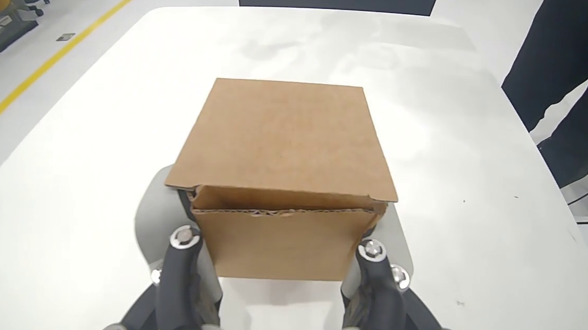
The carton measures eight centimetres across.
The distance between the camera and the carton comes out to eleven centimetres.
